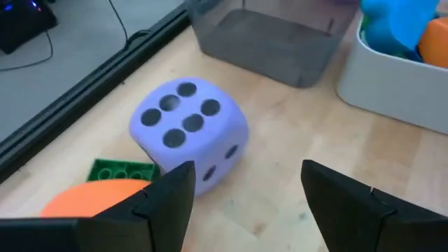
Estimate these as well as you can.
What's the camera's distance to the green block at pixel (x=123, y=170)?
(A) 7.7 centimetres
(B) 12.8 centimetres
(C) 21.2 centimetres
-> C
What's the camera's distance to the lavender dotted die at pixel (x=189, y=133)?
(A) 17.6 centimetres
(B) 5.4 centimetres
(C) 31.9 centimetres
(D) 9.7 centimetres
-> A
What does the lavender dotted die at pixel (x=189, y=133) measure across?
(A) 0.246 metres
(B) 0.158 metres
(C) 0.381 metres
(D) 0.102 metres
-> D
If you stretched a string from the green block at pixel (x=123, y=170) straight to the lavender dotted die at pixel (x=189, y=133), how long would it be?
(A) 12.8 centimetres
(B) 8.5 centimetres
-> B
